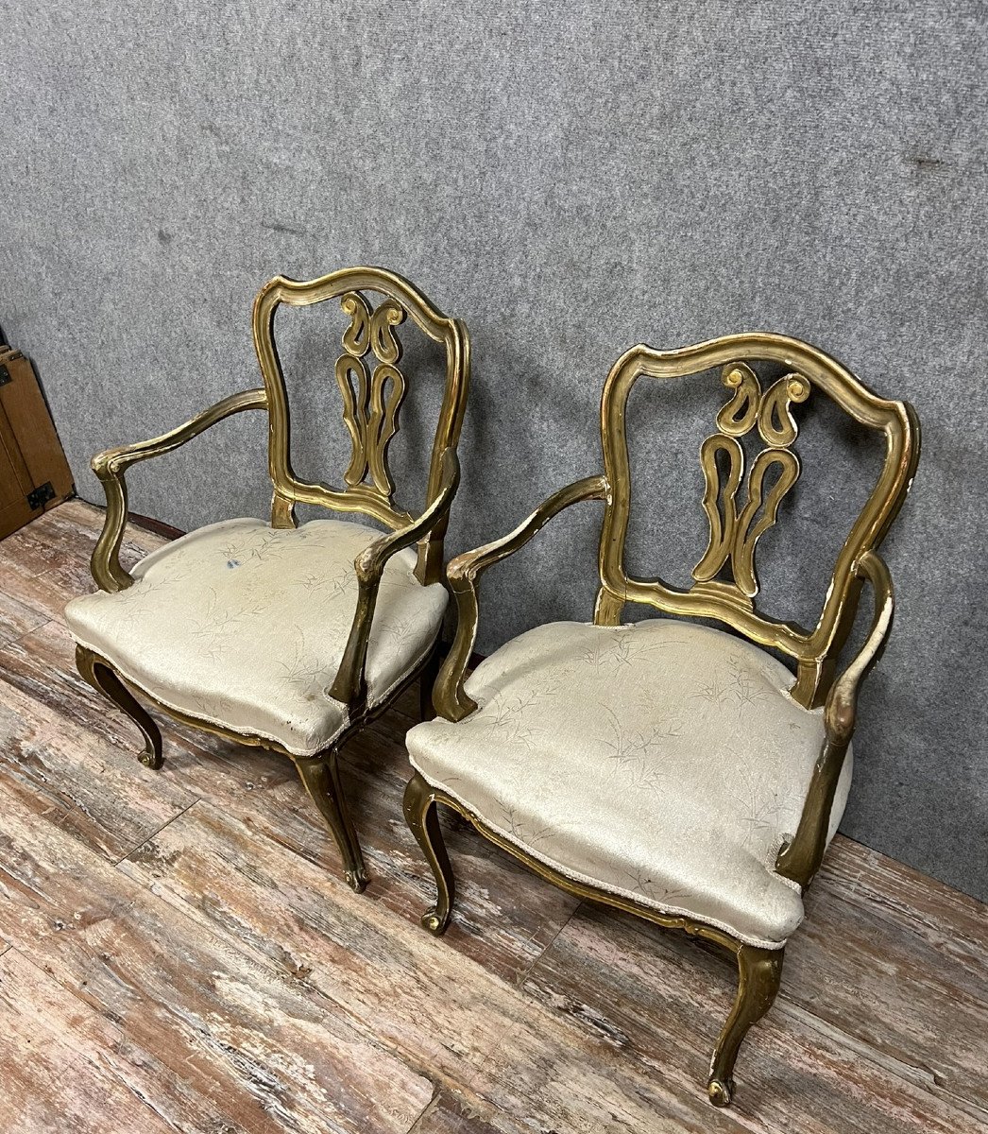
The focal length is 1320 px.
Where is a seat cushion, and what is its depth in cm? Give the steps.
Location: (641, 765)
Edges: (417, 725), (832, 833)
Size in pixels = √((832 − 417)² + (833 − 725)²) = 429 px
Real size ≈ 52.2 cm
Depth = focal length × real size / size in pixels = 1320 × 52.2 / 429 = 160.6 cm
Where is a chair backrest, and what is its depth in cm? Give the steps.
Location: (754, 493)
Edges: (747, 336), (805, 704)
Size in pixels = √((805 − 747)² + (704 − 336)²) = 373 px
Real size ≈ 47.7 cm
Depth = focal length × real size / size in pixels = 1320 × 47.7 / 373 = 168.8 cm
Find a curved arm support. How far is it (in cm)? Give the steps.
Location: (839, 732)
Edges: (795, 880), (884, 562)
Size in pixels = √((884 − 795)² + (880 − 562)²) = 330 px
Real size ≈ 37.4 cm
Depth = focal length × real size / size in pixels = 1320 × 37.4 / 330 = 149.6 cm
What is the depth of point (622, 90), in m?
1.652
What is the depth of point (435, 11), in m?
1.735
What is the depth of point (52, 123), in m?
2.263
